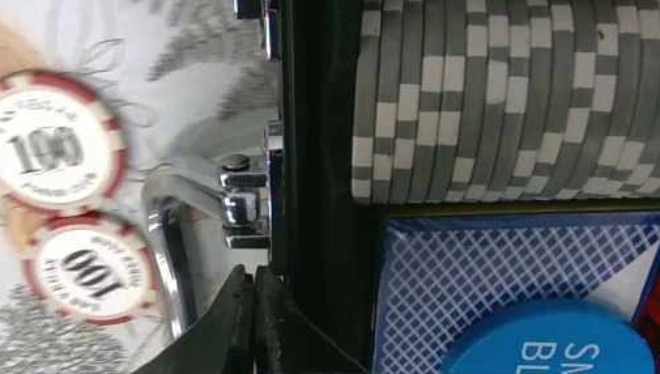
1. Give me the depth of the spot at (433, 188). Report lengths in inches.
4.2 inches
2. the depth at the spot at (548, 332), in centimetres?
13.0 centimetres
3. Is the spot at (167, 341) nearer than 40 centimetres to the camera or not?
yes
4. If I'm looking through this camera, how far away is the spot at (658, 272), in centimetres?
13.3 centimetres
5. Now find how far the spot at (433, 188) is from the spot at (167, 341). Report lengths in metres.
0.111 metres
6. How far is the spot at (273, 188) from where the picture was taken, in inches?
4.4 inches
